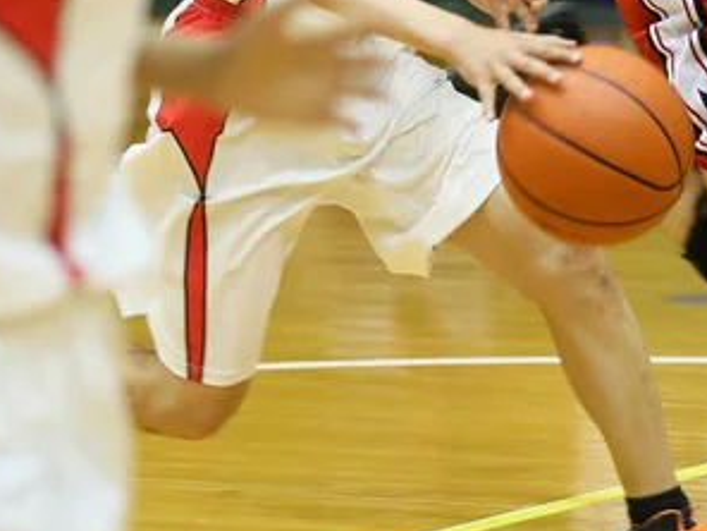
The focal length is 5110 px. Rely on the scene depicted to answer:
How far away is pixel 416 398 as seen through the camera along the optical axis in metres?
10.8

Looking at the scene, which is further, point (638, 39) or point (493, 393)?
point (493, 393)

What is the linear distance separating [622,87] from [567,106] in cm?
14

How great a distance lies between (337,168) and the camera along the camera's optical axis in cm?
793

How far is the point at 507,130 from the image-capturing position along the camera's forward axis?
7.07m

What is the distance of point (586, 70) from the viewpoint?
7.04 metres

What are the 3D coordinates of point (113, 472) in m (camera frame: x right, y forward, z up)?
(-0.20, 4.26, -0.17)

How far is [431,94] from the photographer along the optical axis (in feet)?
26.3

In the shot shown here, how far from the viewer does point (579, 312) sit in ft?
25.3

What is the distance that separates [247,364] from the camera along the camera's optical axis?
8141mm

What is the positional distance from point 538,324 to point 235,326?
4.37 m

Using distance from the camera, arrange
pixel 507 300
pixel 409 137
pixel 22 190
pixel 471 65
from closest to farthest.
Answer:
pixel 22 190, pixel 471 65, pixel 409 137, pixel 507 300

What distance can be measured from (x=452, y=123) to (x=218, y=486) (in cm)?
162

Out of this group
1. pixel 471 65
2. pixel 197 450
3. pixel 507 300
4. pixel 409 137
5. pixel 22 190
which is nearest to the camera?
pixel 22 190

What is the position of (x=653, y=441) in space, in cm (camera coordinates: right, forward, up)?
(46, 781, -27)

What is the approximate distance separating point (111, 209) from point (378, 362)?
7.10 metres

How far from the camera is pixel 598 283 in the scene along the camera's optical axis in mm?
7737

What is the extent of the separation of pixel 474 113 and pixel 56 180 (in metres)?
3.77

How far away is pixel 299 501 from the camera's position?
9.16m

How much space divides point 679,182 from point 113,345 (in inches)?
118

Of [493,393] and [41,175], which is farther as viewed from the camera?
[493,393]

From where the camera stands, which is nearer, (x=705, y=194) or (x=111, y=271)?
(x=111, y=271)

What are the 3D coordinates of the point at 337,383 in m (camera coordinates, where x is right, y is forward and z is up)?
(-0.03, 11.02, -0.25)
